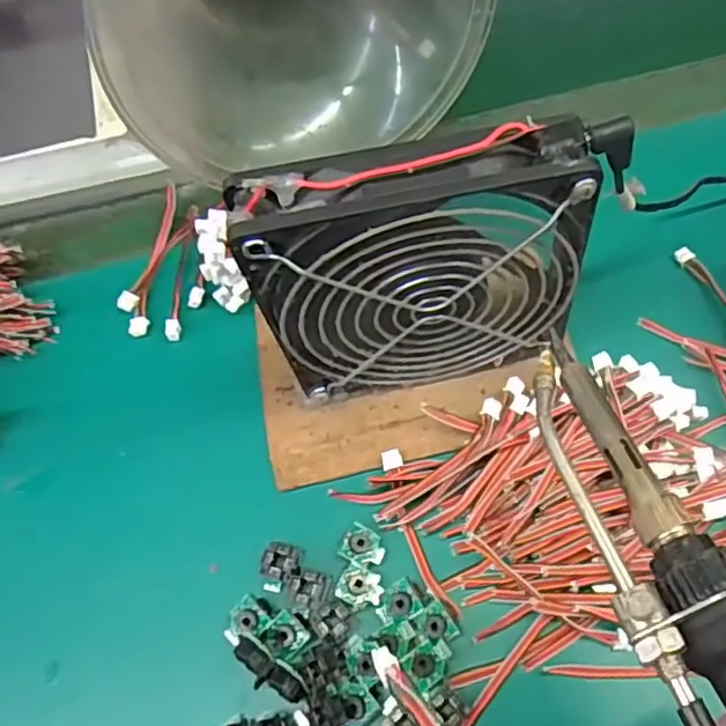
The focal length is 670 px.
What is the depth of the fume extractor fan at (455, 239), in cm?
25.7
